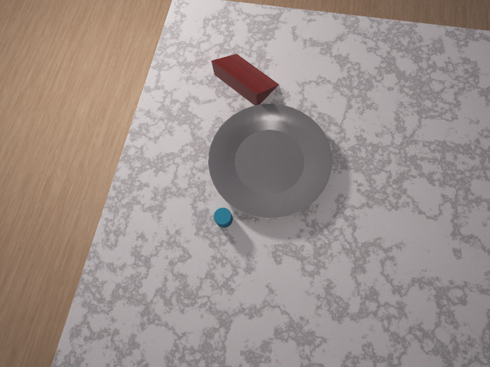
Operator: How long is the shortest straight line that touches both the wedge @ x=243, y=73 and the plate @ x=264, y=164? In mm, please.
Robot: 8
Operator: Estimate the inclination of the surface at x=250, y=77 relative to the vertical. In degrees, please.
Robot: 57
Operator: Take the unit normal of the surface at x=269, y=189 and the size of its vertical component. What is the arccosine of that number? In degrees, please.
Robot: 0
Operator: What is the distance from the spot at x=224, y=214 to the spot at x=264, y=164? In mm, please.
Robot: 135
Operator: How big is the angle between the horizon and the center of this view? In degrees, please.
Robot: 72
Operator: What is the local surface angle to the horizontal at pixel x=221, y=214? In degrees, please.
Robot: 0
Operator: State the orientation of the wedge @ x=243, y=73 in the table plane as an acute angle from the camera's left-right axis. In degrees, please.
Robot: 42
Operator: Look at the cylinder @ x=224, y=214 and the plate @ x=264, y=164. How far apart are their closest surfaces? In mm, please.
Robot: 10
